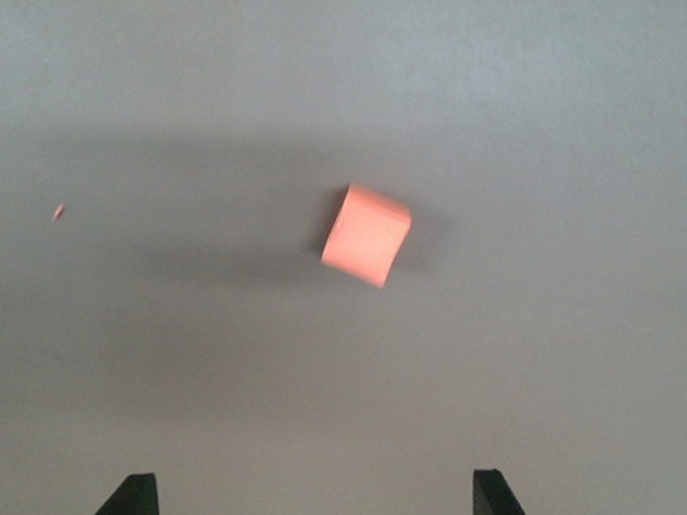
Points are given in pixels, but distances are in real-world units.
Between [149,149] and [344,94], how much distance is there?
19.1 cm

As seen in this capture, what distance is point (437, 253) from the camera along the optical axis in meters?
0.523

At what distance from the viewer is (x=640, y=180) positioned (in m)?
0.489

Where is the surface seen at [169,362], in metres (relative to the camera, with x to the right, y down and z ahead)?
(-0.188, 0.114, 0.575)

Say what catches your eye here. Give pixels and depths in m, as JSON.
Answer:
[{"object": "orange block", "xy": [366, 235], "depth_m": 0.473}]

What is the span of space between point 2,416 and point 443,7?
2.092ft

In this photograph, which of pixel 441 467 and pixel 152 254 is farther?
pixel 441 467

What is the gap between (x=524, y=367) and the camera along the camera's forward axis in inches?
21.65

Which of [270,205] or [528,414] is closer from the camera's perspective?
[270,205]

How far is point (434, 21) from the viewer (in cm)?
46.5

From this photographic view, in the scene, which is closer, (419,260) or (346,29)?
(346,29)

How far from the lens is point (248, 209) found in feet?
1.713

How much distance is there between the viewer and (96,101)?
503mm

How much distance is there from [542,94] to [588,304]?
20.9 cm

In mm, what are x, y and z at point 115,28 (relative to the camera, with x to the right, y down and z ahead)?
(-201, -203, 484)

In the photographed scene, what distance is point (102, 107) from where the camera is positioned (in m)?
0.504

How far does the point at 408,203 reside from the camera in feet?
1.677

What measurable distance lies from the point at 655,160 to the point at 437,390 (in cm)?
30.5
